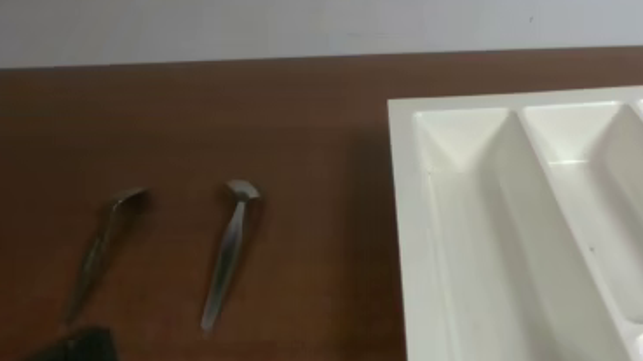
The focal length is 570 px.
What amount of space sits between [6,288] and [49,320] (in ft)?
0.16

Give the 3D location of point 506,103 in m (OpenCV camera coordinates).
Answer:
(0.133, -0.055, 0.392)

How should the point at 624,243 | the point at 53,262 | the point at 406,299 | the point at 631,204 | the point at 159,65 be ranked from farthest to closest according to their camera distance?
the point at 159,65
the point at 53,262
the point at 631,204
the point at 624,243
the point at 406,299

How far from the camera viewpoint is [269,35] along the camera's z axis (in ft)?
2.02

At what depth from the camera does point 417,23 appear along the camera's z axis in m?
0.59

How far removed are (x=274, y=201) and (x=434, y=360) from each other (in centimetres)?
21.3

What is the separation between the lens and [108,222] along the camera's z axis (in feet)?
1.36

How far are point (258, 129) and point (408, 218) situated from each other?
0.764ft

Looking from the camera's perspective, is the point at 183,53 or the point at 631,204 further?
the point at 183,53

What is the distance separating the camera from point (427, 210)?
30.8 centimetres

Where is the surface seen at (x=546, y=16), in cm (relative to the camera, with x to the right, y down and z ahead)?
(23.8, -17.4, 56.7)

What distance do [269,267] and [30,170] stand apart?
0.24 meters

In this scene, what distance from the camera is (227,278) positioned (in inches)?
14.11

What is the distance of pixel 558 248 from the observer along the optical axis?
0.31m

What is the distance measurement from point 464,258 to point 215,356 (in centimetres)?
15.9

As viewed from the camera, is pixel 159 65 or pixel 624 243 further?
pixel 159 65

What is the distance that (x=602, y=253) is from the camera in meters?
0.34

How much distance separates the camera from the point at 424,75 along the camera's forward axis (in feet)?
1.83

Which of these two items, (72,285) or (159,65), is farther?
(159,65)

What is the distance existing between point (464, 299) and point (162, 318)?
17.4 centimetres

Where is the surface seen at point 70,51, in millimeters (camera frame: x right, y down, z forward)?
(-274, -143, 653)

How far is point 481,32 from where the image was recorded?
1.919 feet

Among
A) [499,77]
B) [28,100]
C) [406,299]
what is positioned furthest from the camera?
[28,100]
